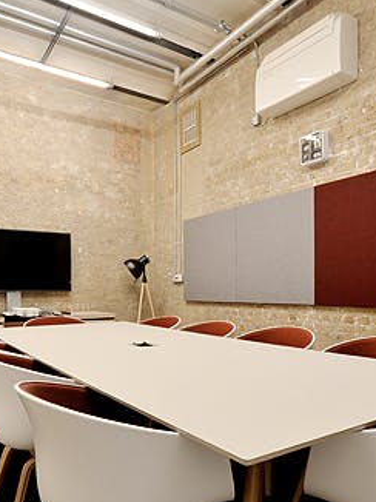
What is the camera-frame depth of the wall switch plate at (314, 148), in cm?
391.8
